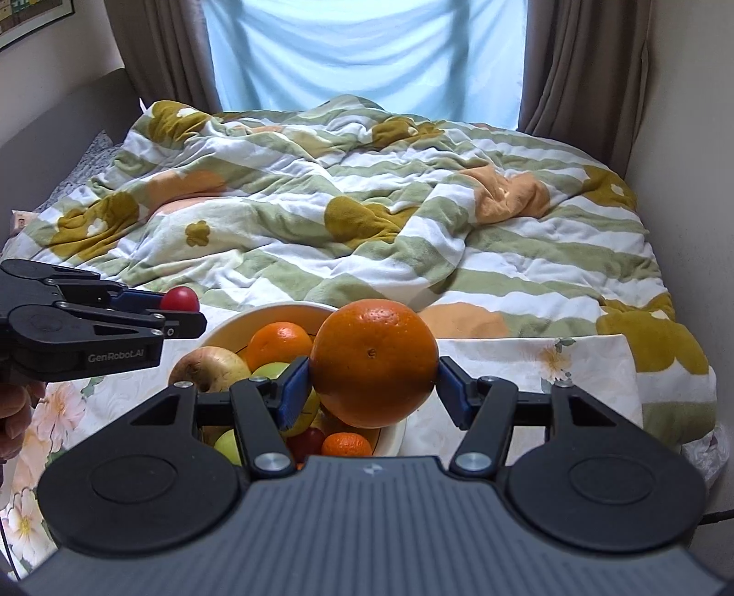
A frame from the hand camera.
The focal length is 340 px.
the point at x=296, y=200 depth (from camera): 71.0 cm.
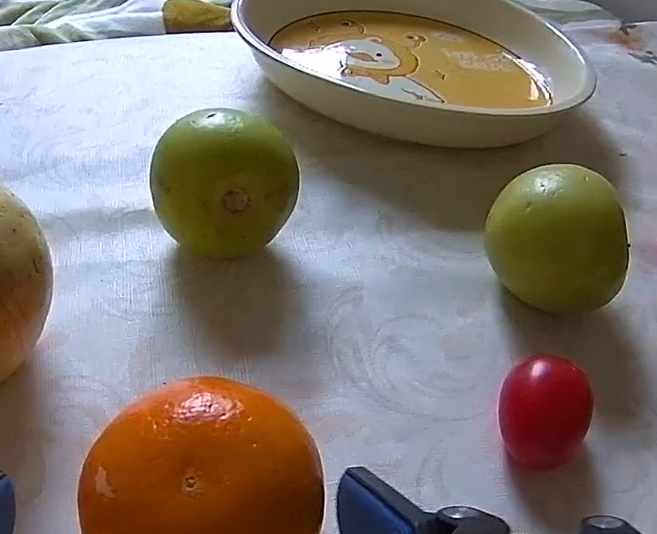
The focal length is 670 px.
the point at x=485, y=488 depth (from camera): 17.7 cm.
